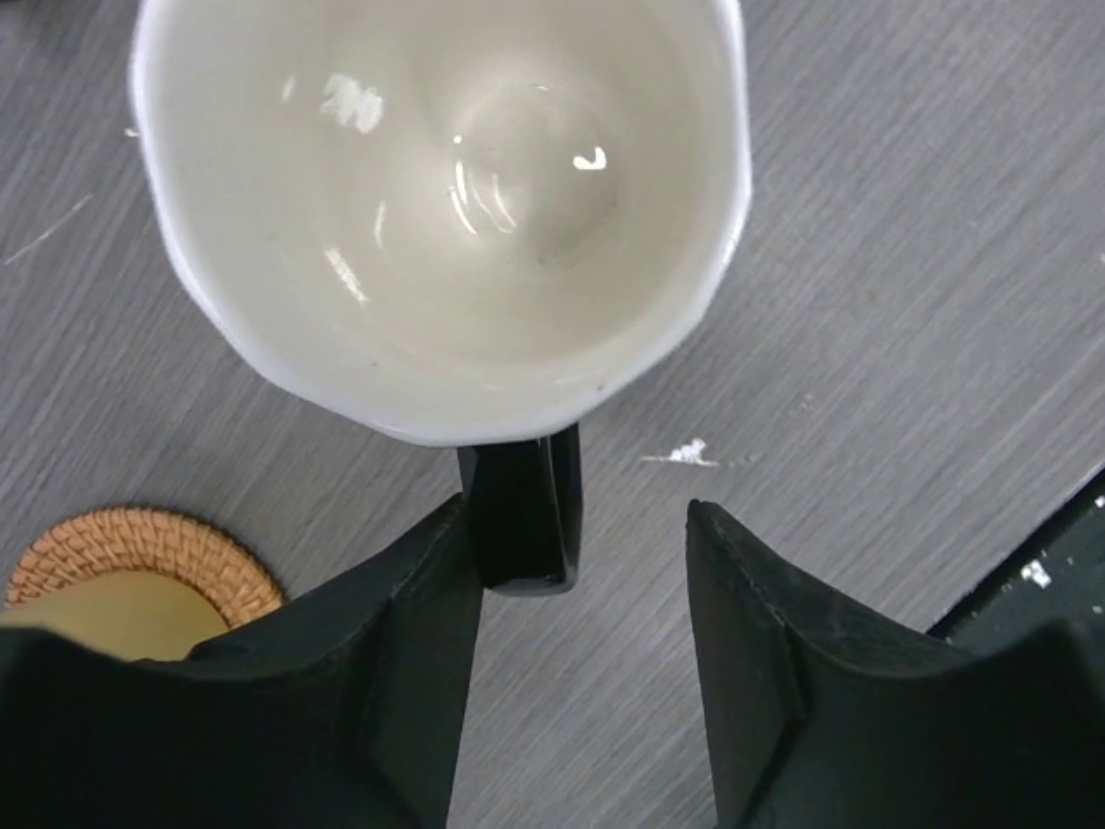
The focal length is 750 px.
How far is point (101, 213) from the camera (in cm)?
22.1
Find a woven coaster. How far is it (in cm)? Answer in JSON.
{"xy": [125, 539], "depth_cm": 24.1}
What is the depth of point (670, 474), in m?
0.233
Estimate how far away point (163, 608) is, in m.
0.225
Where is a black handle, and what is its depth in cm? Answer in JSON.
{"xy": [527, 539], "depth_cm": 13.9}
